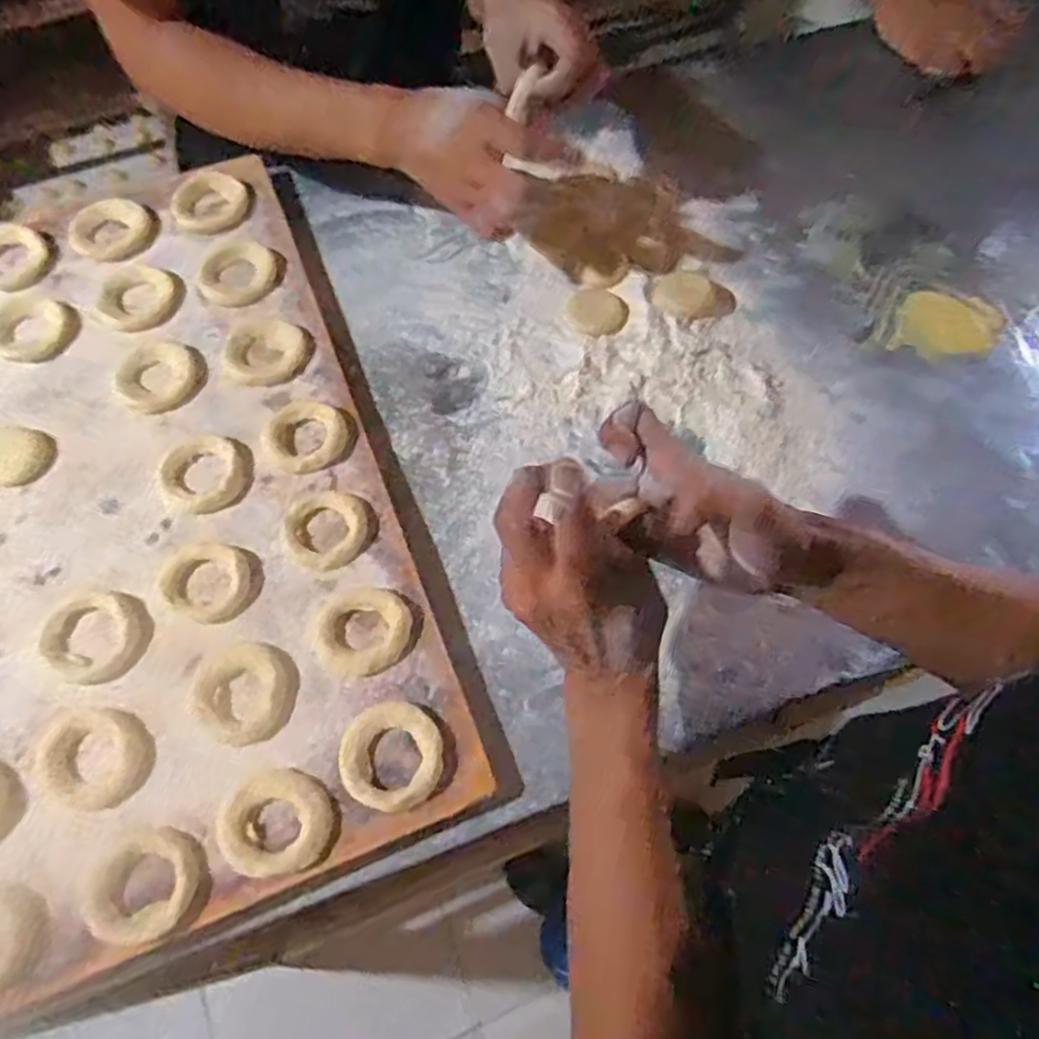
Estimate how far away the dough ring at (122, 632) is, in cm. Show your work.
Endpoints: (39, 639), (151, 638)
Physical span ~ 7.6 cm
Span in the image = sqrt((151 - 39)**2 + (639 - 638)**2) = 112 px
Focal length ~ 730 px
Distance = focal length * physical span / span in the image = 730 * 7.6 / 112 = 49.5 cm
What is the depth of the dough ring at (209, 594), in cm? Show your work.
Endpoints: (157, 584), (261, 584)
Physical span ~ 7.2 cm
Span in the image = 261 - 157 = 104 px
Distance = focal length * physical span / span in the image = 730 * 7.2 / 104 = 50.5 cm
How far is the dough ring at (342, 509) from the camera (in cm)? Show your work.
Endpoints: (283, 532), (375, 532)
Physical span ~ 6.7 cm
Span in the image = 375 - 283 = 92 px
Distance = focal length * physical span / span in the image = 730 * 6.7 / 92 = 53.2 cm
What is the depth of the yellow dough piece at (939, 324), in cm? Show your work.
Endpoints: (893, 317), (1003, 334)
Physical span ~ 9.4 cm
Span in the image = sqrt((1003 - 893)**2 + (334 - 317)**2) = 111 px
Distance = focal length * physical span / span in the image = 730 * 9.4 / 111 = 61.8 cm
